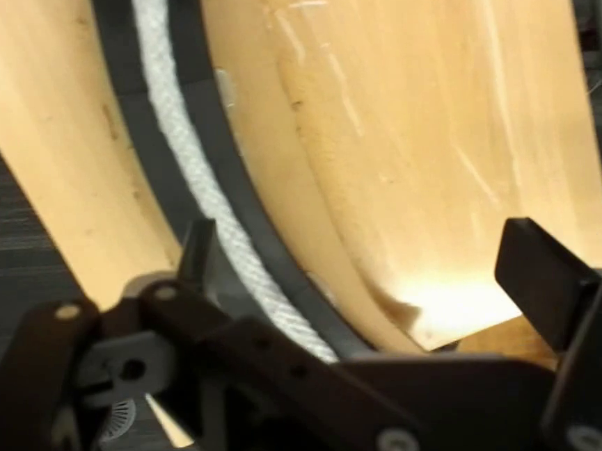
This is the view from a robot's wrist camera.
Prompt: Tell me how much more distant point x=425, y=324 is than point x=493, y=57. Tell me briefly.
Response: 7.2 cm, approximately.

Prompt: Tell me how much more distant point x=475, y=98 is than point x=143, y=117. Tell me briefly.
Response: 7.9 cm, approximately.

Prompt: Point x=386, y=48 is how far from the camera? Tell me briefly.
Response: I'd estimate 40.2 cm.

